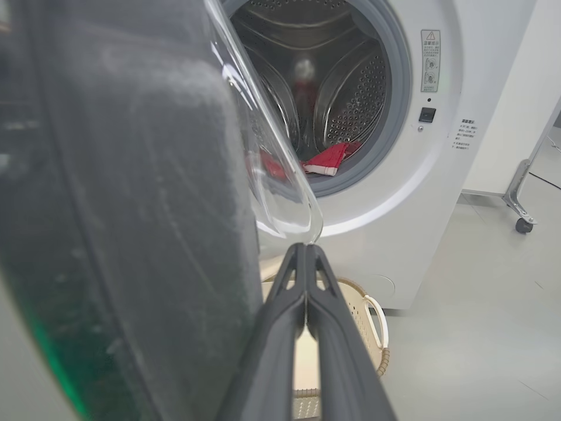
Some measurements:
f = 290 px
Q1. The surface at (466, 27) closer than the surface at (547, 166)? (Y/N)
A1. Y

Q2. The surface at (507, 251) closer than the surface at (356, 74)? (Y/N)
A2. N

Q3. The surface at (326, 50) closer than the surface at (475, 216)? (Y/N)
A3. Y

Q4. What's the distance from my viewpoint to the surface at (497, 290)? Reply in plain English.
A4. 0.722m.

Q5. How far from the surface at (547, 166) is the surface at (326, 50)? Reply in plain English.
A5. ~1.693m

